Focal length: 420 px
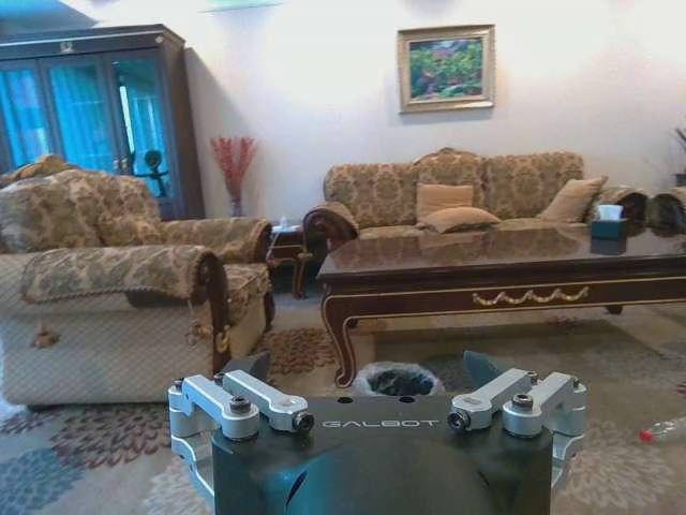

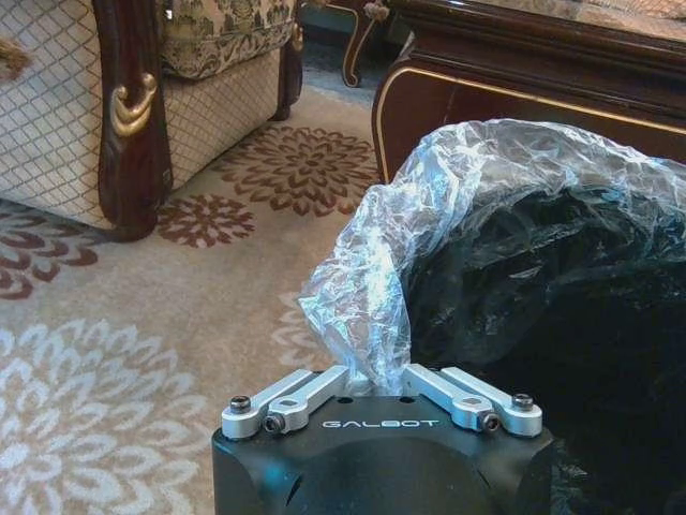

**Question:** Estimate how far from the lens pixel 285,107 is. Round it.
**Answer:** 1.5 m

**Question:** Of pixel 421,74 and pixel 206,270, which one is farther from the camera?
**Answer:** pixel 206,270

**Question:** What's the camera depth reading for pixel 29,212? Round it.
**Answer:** 0.9 m

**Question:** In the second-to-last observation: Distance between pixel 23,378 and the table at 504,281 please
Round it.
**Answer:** 2.0 m

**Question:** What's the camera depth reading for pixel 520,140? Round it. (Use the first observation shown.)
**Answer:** 3.6 m

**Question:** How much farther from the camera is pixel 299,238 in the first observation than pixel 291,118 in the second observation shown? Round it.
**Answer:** 1.5 m

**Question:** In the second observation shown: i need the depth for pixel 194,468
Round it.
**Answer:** 0.5 m

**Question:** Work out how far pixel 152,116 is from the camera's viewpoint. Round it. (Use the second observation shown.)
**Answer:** 0.8 m

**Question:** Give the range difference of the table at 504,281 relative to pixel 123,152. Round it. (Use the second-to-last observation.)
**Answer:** -1.7 m

